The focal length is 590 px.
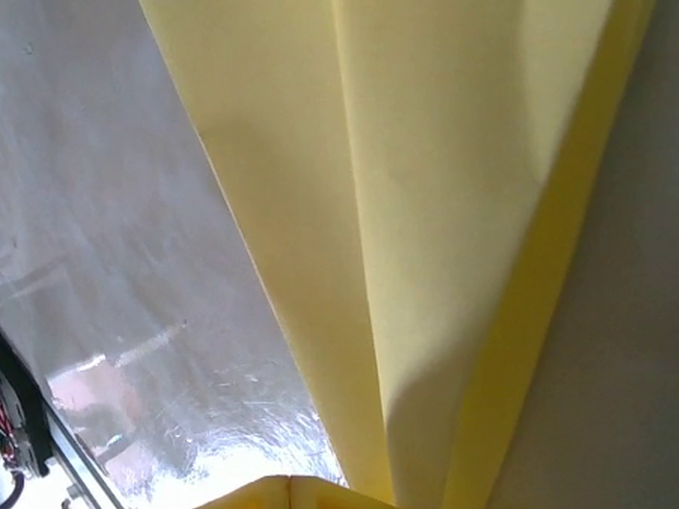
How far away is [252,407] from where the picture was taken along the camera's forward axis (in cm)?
12.9

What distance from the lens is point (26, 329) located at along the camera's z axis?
0.903 ft

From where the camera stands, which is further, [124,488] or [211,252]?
[124,488]

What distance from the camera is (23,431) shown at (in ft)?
1.03

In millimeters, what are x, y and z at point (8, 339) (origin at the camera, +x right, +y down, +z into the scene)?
(-187, 48, 316)

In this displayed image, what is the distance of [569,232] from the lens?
0.212 feet

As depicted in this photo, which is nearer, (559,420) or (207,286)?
(559,420)

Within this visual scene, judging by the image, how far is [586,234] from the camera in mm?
65

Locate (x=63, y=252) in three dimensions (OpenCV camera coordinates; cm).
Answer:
(-9.5, -0.1, 19.5)

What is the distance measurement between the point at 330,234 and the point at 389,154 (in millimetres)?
19

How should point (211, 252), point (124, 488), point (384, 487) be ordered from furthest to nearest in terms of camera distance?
point (124, 488) > point (211, 252) > point (384, 487)

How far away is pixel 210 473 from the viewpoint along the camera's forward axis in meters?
0.16

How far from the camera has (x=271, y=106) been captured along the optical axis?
0.09 m

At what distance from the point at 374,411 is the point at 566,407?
0.03m

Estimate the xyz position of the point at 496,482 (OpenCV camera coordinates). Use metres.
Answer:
(0.022, 0.032, 0.083)

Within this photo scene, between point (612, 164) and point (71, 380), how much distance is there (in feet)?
0.78

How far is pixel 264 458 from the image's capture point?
132 millimetres

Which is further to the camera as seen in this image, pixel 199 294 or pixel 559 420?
pixel 199 294

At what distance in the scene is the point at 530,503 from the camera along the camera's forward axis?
0.08 metres

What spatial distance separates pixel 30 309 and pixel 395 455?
0.22 meters

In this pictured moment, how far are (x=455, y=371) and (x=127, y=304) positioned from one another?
4.57 inches

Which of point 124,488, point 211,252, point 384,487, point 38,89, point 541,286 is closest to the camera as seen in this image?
point 541,286
